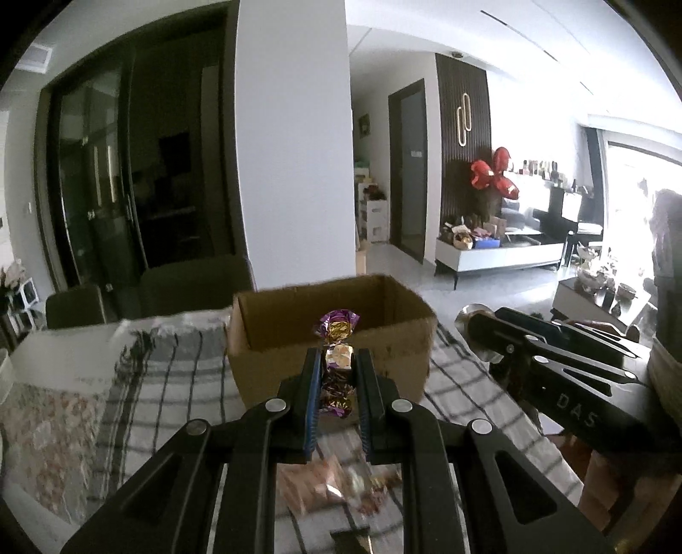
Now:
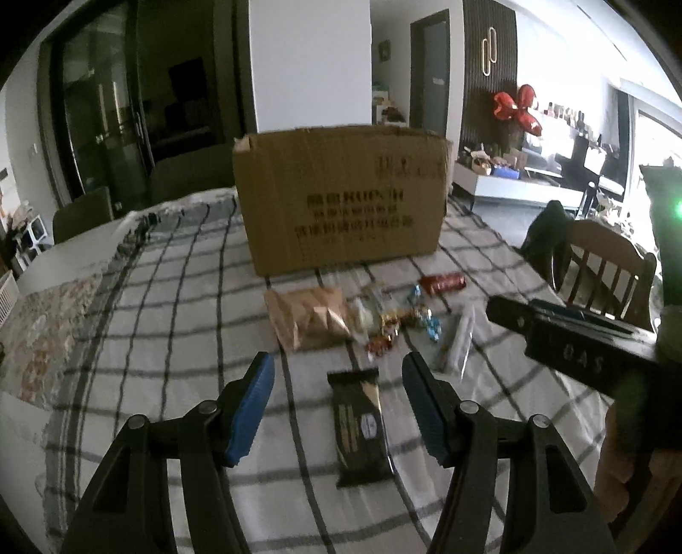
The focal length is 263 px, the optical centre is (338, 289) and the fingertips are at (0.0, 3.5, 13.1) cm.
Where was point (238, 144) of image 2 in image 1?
[231, 335]
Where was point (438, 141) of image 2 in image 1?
[423, 322]
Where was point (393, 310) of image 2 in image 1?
[381, 473]
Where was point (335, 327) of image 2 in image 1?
[333, 498]
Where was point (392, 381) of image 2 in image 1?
[381, 531]
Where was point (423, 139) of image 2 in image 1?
[407, 325]
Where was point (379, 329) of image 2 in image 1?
[369, 491]
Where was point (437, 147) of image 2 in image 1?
[421, 329]
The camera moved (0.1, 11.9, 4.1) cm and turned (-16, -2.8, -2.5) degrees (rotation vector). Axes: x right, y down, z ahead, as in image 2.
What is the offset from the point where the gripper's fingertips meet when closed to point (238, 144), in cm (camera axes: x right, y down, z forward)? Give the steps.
Same point in image 1: (231, 335)
Lens distortion: too large to triangulate
Depth by eye ≈ 23.0 cm
Right of the camera ≈ -10.4 cm
Down from the camera ≈ -15.2 cm
From the fingertips = (right, down, depth) - fingertips = (-10.4, -15.2, 23.0) - (0.0, 3.5, 13.1) = (-10.4, -18.7, 9.9) cm
Between the fingers? no
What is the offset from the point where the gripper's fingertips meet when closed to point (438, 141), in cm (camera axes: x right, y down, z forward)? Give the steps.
Same point in image 1: (423, 322)
Lens distortion: too large to triangulate
Depth by eye ≈ 22.6 cm
Right of the camera ≈ 10.4 cm
Down from the camera ≈ -15.4 cm
From the fingertips = (right, down, depth) - fingertips = (10.4, -15.4, 22.6) - (0.0, 3.5, 13.1) = (10.4, -18.9, 9.5) cm
Between the fingers? no
